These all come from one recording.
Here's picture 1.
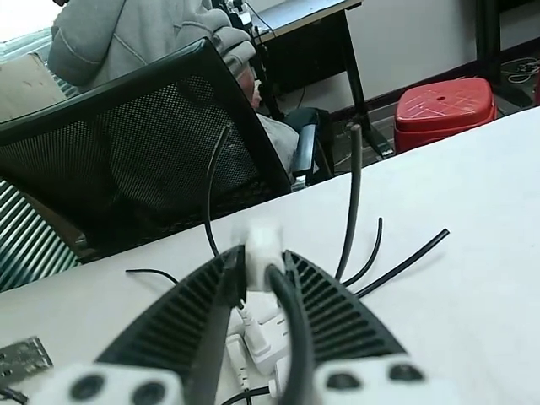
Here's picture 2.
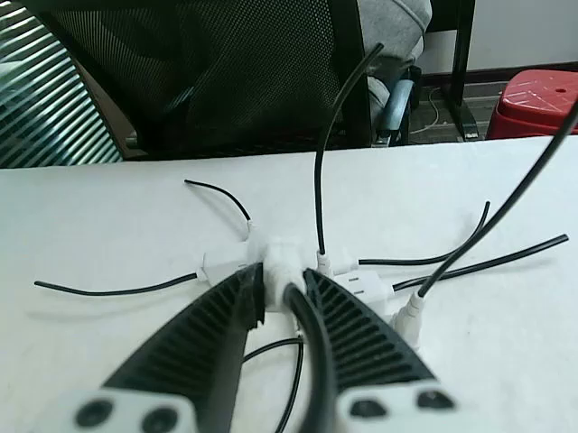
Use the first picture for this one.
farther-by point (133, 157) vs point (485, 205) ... 238 mm.
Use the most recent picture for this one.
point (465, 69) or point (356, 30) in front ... Point (356, 30).
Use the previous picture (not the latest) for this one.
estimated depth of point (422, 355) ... 255 mm.
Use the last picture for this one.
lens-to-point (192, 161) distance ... 481 mm.
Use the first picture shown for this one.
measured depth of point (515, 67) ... 1567 mm.
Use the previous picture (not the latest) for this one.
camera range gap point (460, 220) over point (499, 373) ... 103 mm.
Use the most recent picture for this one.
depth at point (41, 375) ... 297 mm.
